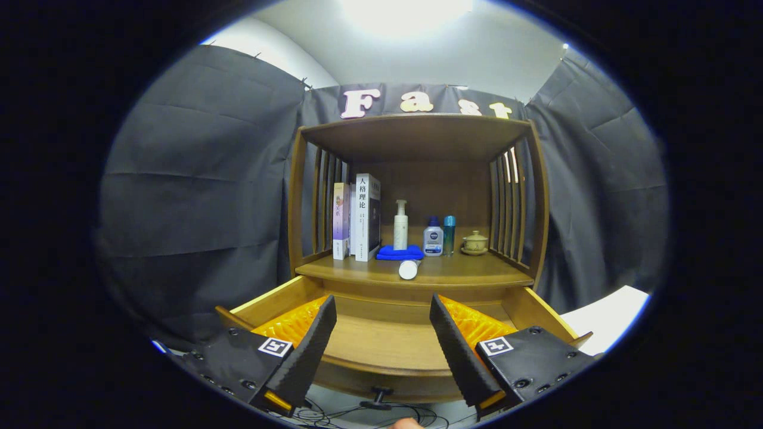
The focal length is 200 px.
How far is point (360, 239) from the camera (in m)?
0.53
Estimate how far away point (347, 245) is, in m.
0.57
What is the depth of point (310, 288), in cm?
44.0
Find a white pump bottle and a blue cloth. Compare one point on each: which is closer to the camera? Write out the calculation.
White pump bottle: at (401, 219), depth ≈ 61.6 cm
Blue cloth: at (388, 254), depth ≈ 55.6 cm
Depths: 55.6 < 61.6
Closer: blue cloth
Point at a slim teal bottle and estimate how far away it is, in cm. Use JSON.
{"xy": [449, 230], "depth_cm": 59.3}
